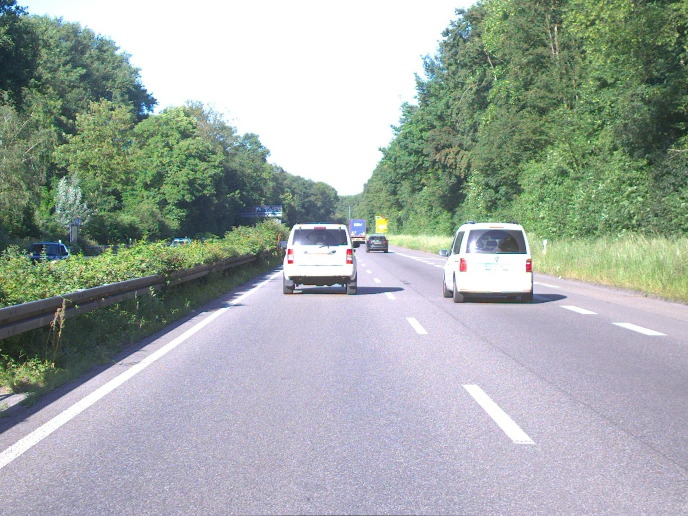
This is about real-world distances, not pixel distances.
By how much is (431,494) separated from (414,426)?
3.12 m

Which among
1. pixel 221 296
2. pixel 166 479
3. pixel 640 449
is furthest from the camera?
pixel 221 296

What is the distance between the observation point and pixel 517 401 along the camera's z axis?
538 inches

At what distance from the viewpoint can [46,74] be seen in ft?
212

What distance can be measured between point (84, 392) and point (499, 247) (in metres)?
18.5

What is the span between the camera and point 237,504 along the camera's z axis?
841 centimetres

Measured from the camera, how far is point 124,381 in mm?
14978

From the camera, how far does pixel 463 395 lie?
14.0 meters

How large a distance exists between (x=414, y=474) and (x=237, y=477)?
1164 millimetres

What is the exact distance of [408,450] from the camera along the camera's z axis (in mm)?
10539

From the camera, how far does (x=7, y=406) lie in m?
13.0

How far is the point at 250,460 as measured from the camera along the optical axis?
9.94 metres

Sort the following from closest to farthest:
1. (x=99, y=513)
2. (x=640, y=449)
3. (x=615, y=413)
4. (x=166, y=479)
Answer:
(x=99, y=513)
(x=166, y=479)
(x=640, y=449)
(x=615, y=413)

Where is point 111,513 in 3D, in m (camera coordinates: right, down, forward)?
(-1.27, 1.39, 8.08)

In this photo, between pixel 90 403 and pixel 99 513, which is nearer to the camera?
pixel 99 513

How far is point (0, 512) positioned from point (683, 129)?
44.0 meters

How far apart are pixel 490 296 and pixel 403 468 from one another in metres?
22.6

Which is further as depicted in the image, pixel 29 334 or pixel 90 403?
pixel 29 334

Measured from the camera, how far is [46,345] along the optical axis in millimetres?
16164

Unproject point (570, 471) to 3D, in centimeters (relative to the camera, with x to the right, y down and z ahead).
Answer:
(147, 138, 958)

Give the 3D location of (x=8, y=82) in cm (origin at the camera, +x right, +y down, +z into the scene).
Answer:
(-1440, -748, 6325)

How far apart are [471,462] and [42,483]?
115 inches
